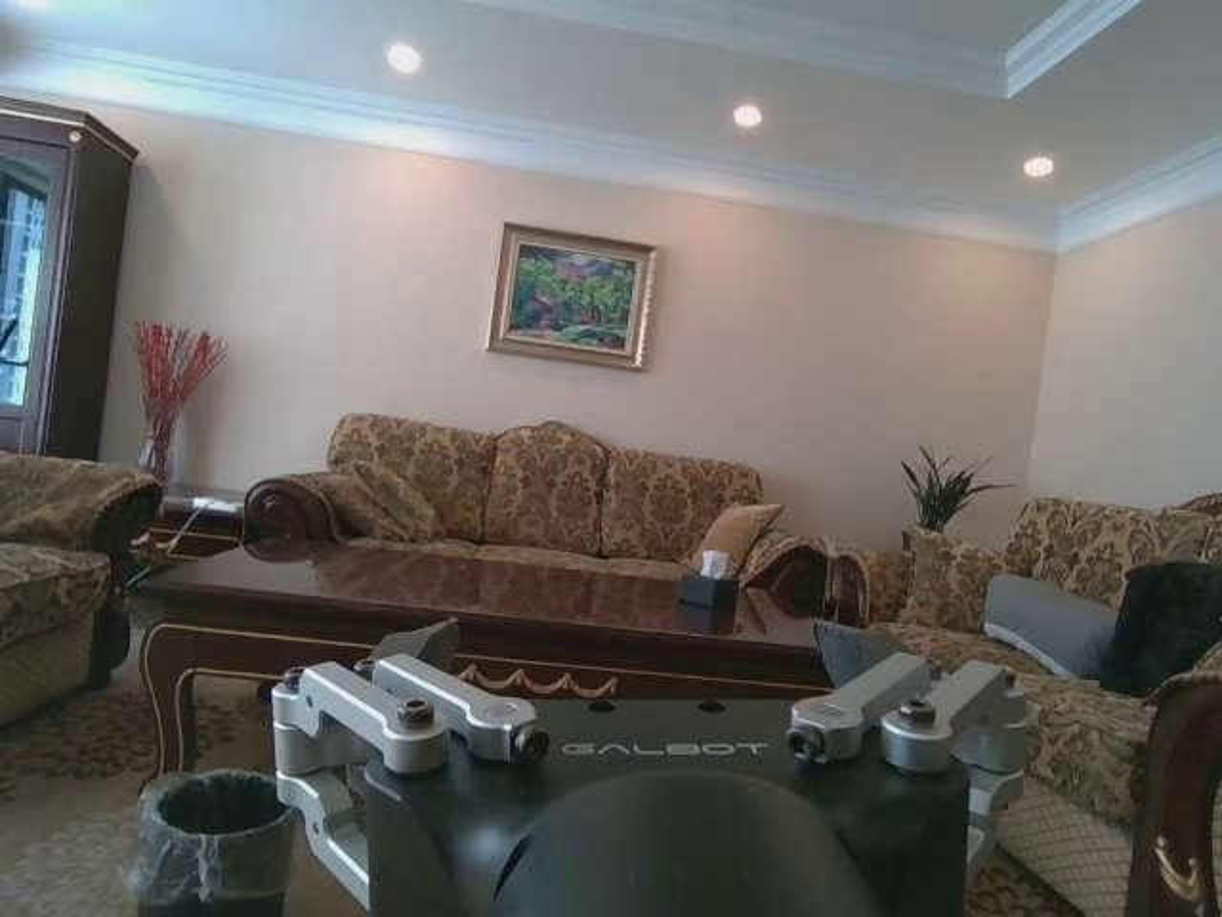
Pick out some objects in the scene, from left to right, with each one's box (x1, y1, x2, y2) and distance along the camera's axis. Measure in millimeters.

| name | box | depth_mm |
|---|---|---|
| dark wooden cabinet | [0, 97, 137, 458] | 3182 |
| patterned rug | [0, 663, 1077, 917] | 1764 |
| floral patterned sofa | [0, 453, 160, 726] | 2118 |
| black trash can | [128, 770, 296, 917] | 1108 |
| red branch decoration | [132, 321, 227, 481] | 3531 |
| glass vase | [136, 416, 176, 485] | 3457 |
| dark wooden cabinet | [149, 483, 244, 562] | 2860 |
| floral patterned sofa | [246, 415, 827, 613] | 3514 |
| beige throw pillow | [332, 460, 443, 543] | 2968 |
| framed painting | [489, 224, 657, 371] | 3817 |
| tissue box | [680, 575, 739, 613] | 2105 |
| beige throw pillow | [691, 504, 783, 577] | 3244 |
| floral patterned sofa | [829, 497, 1222, 915] | 1646 |
| beige throw pillow | [897, 529, 1006, 632] | 2586 |
| green potted plant | [901, 445, 1008, 531] | 3729 |
| gray cushion | [983, 575, 1117, 678] | 2127 |
| black furry cushion | [1100, 562, 1222, 695] | 1838 |

